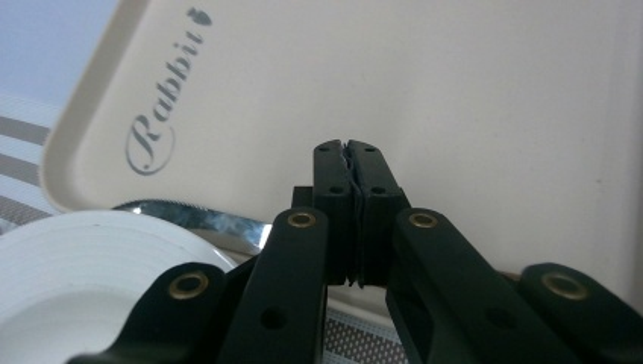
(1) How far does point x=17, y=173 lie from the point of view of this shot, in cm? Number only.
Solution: 19.0
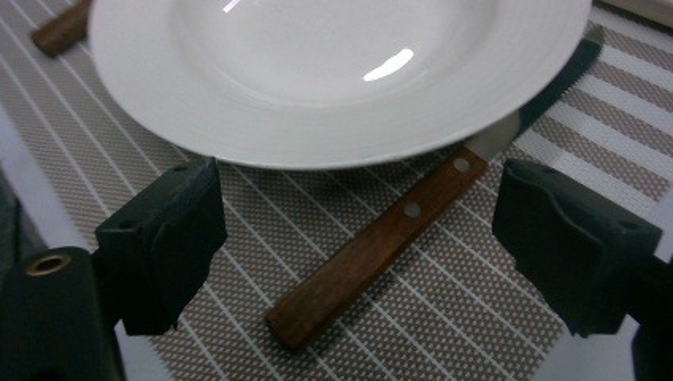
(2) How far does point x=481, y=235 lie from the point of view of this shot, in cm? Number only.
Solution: 12.8
